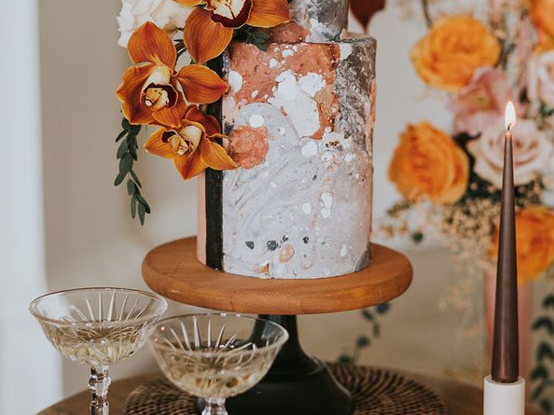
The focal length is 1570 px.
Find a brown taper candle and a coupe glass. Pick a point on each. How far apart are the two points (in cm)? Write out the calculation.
Brown taper candle: pixel (505, 275), depth ≈ 163.1 cm
Coupe glass: pixel (214, 380), depth ≈ 150.5 cm
Gap across the image ≈ 30.9 cm
Depth gap = 163.1 - 150.5 = 12.6 cm
Distance = √(gap across the image² + depth gap²) = √(30.9² + 12.6²) = 33.4 cm
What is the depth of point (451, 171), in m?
2.20
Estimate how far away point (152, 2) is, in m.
1.65
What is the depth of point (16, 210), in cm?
236.3
